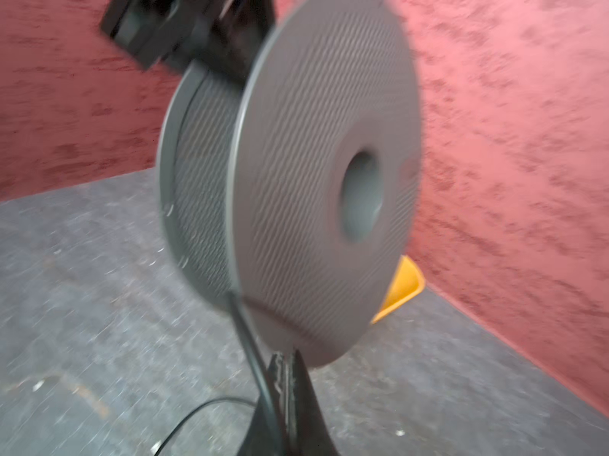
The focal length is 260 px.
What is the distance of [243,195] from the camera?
0.089 meters

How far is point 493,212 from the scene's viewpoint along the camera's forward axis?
0.466 meters

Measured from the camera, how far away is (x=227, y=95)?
136 millimetres

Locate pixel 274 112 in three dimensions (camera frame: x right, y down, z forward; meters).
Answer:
(-0.011, -0.040, 0.093)

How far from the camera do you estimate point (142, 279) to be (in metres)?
0.377

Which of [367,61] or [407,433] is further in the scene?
[407,433]

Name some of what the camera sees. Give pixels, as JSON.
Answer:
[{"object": "strand", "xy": [249, 339]}]

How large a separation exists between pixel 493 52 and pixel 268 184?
46.8 centimetres

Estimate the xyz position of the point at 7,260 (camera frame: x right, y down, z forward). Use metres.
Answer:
(-0.427, 0.044, 0.331)

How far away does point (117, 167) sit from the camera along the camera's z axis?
57.6cm

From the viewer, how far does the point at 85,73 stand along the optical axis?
0.440 m

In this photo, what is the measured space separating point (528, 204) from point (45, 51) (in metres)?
0.820

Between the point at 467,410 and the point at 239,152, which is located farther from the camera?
the point at 467,410

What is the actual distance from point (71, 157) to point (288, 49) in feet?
2.076

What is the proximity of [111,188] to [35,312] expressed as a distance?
267mm

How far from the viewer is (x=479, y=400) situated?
409 mm

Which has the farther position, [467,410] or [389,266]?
[467,410]

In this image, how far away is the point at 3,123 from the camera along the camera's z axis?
0.389m
